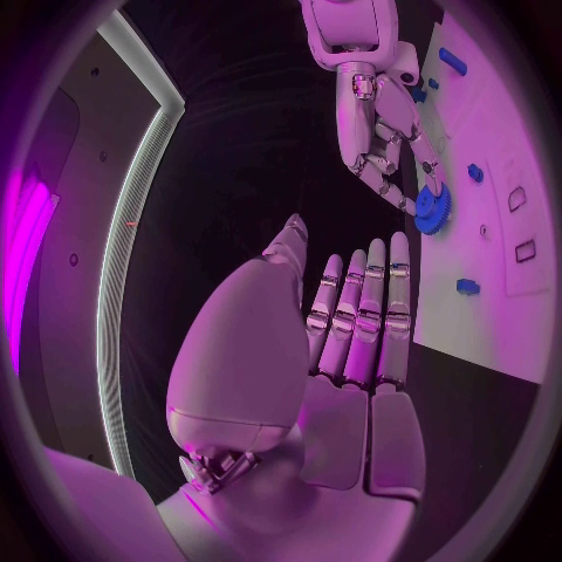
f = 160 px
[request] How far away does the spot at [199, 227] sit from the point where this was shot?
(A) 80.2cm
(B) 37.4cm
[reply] (A)
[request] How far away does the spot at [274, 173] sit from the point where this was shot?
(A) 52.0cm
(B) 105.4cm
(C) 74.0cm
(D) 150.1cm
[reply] (C)
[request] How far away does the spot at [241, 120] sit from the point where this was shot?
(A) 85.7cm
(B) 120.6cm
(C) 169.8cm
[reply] (A)
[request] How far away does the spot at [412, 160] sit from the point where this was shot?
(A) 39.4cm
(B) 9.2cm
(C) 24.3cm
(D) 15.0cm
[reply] (C)
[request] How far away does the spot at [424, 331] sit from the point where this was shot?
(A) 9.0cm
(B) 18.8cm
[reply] (B)
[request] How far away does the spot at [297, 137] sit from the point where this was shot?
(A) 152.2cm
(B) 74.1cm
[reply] (B)
